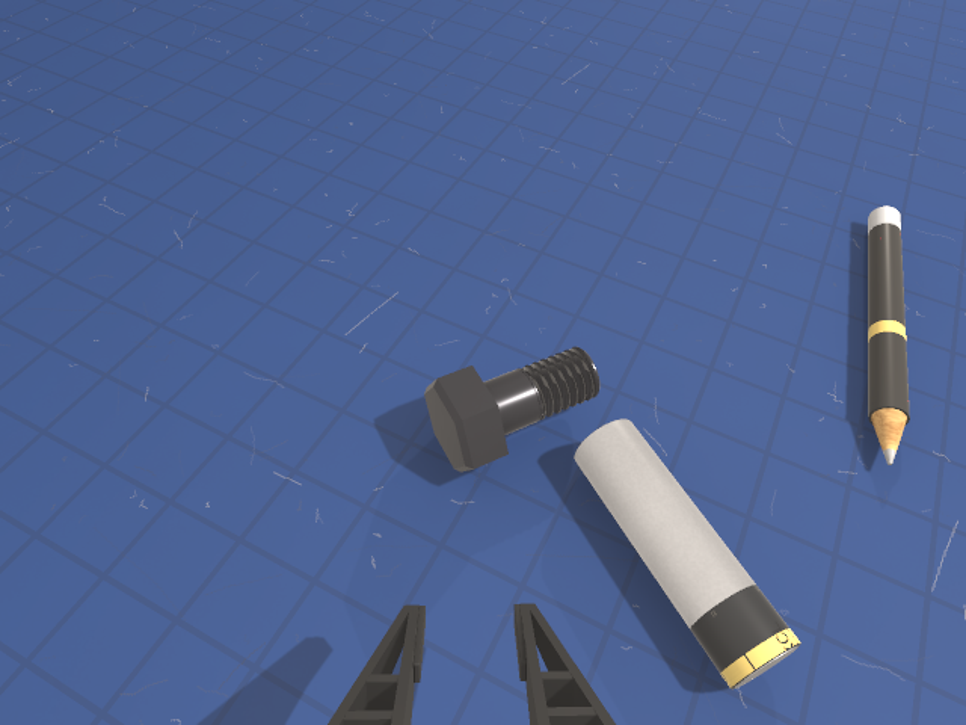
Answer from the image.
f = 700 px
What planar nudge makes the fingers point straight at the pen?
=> Shift it 130 millimetres to the right and 35 millimetres up.
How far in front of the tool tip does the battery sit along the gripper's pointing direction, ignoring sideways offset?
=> Around 24 millimetres to go.
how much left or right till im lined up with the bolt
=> 10 millimetres to the right, roughly.
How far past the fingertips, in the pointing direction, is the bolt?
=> 55 millimetres from the fingertips.
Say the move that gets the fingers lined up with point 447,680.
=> Roughly 5 millimetres to the left and 27 millimetres down.
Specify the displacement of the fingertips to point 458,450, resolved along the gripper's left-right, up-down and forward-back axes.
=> Estimate: 3 millimetres to the left, 14 millimetres up and 49 millimetres forward.
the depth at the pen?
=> Estimated at 218 millimetres.
